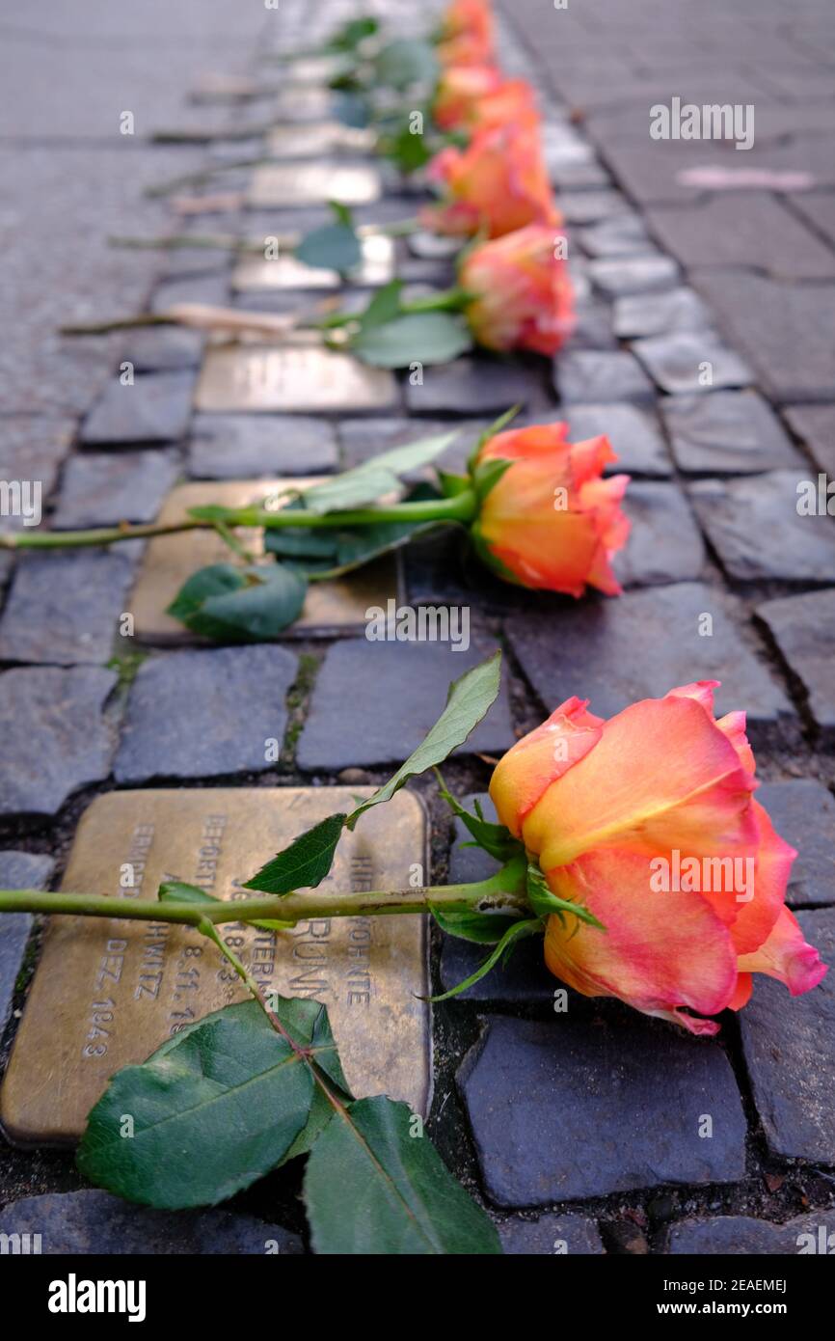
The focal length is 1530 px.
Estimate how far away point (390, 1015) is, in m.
0.407
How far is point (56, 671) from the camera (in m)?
0.526
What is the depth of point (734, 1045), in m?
0.410
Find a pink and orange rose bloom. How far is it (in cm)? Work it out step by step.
Position in the image: (646, 831)
Opposite edges: (569, 698), (742, 1004)
Apparent size = √((742 - 569)² + (1004 - 698)²) = 352 px
True size ≈ 8.1 cm
Depth = focal length × true size / apparent size = 1530 × 8.1 / 352 = 35.2 cm
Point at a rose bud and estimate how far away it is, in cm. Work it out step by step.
Position in the image: (552, 511)
Opposite edges: (522, 428), (580, 594)
Apparent size = √((580 - 522)² + (594 - 428)²) = 176 px
True size ≈ 5.6 cm
Depth = focal length × true size / apparent size = 1530 × 5.6 / 176 = 48.7 cm
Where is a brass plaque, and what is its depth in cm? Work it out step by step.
Position in the image: (209, 549)
Opposite edges: (145, 554), (397, 588)
Apparent size = √((397 - 145)² + (588 - 554)²) = 254 px
True size ≈ 9.4 cm
Depth = focal length × true size / apparent size = 1530 × 9.4 / 254 = 56.6 cm
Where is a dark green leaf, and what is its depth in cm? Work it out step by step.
Position in the image: (200, 1114)
Opposite edges: (93, 1182), (294, 1053)
Apparent size = √((294 - 93)² + (1182 - 1053)²) = 239 px
True size ≈ 5.6 cm
Depth = focal length × true size / apparent size = 1530 × 5.6 / 239 = 35.8 cm
